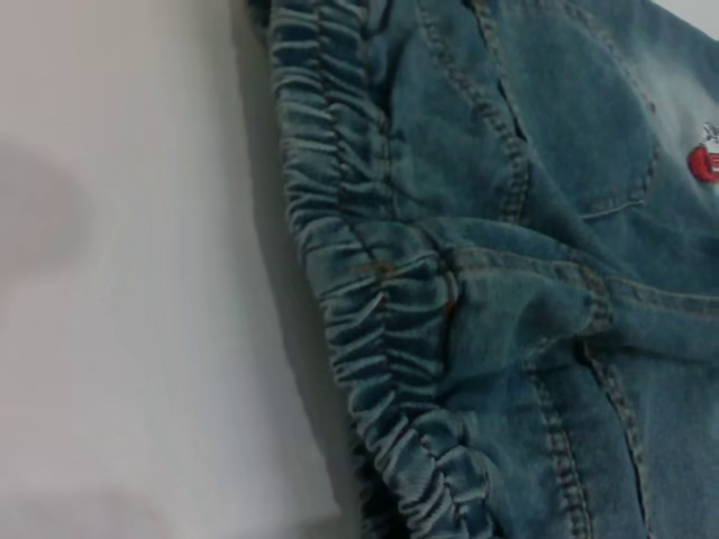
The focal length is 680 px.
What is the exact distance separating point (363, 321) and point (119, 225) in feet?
0.242

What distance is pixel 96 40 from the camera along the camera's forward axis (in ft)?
0.661

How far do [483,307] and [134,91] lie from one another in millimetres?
127

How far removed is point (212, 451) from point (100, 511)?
3.2cm

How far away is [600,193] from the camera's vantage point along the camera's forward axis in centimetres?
33.3

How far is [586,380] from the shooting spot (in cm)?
26.7

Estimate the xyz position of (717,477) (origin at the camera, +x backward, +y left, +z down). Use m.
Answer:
(-0.300, -0.159, 0.089)

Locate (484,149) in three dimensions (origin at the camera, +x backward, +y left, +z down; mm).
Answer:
(-259, -50, -47)

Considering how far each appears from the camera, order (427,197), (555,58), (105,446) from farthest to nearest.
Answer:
(555,58) → (427,197) → (105,446)

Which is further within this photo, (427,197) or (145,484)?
(427,197)

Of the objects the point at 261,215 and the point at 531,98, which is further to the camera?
the point at 531,98

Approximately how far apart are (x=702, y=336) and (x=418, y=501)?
0.167m

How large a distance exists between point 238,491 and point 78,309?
6.4cm

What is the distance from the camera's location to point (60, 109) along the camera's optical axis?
0.188 m

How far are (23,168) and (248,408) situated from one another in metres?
0.087

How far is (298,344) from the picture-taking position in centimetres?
21.1

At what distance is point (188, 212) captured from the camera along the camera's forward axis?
7.95 inches

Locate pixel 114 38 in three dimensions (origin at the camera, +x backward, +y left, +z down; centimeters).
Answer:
(-20.5, 7.1, -7.0)

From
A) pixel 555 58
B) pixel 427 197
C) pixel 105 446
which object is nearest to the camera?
pixel 105 446

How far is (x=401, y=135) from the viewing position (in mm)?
246

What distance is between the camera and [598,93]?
0.359 meters

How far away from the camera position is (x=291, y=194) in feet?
0.708

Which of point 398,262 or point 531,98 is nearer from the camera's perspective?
point 398,262
